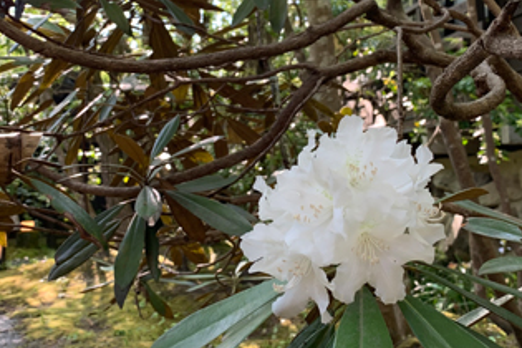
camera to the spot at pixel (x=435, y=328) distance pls 61.3 cm
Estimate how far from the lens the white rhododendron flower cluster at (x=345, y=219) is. 59.9 cm
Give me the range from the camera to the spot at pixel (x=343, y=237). 59.8 cm
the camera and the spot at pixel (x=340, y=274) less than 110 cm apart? Yes
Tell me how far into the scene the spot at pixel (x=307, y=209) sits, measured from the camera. 63.6 cm
